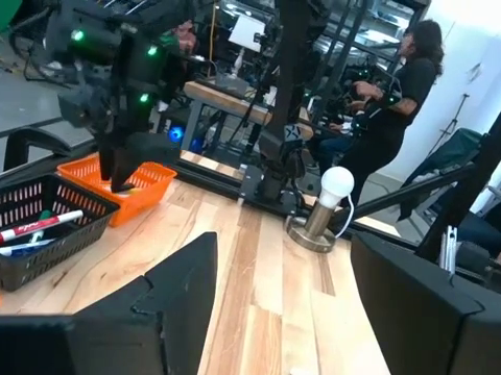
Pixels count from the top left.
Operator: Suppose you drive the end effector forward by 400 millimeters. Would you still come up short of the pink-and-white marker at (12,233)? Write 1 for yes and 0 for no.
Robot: 0
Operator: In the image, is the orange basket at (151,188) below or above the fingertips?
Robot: In the image, the orange basket at (151,188) is above the fingertips.
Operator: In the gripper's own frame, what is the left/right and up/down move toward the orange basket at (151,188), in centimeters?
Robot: To center the orange basket at (151,188) on the tool axis, the gripper moves 17.1 centimeters to the left and 11.6 centimeters down.
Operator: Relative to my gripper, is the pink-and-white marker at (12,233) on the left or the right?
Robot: Easy: left.
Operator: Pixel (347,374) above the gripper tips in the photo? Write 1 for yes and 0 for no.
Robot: 0.
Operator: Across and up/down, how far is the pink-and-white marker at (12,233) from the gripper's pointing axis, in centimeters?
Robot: It's 28.2 centimeters to the left and 11.6 centimeters down.
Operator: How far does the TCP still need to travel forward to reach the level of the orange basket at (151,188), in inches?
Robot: 15.2 inches forward.
